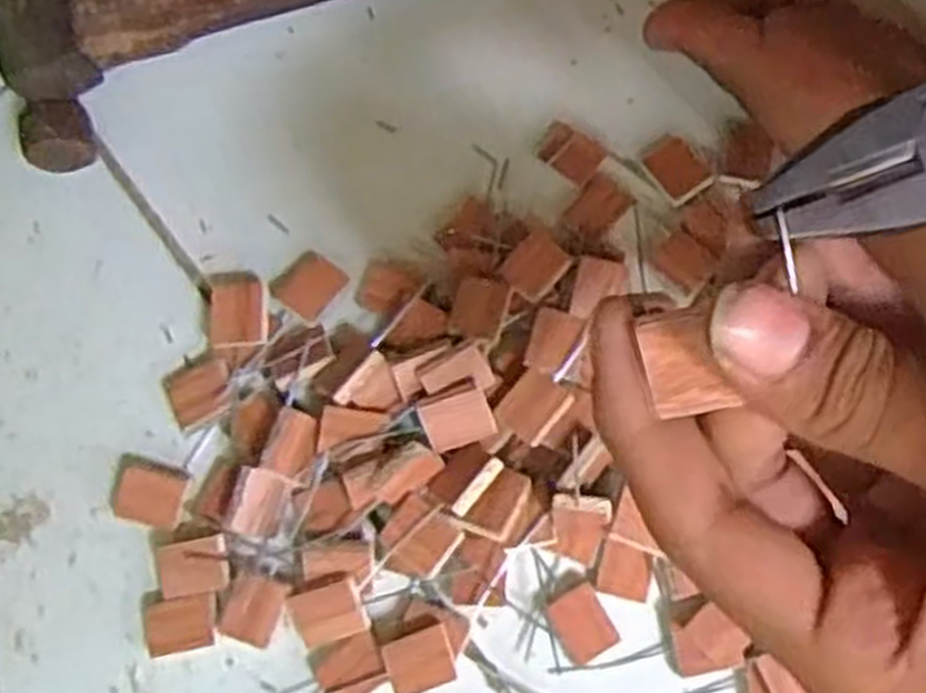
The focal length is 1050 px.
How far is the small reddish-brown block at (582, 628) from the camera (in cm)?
36.7
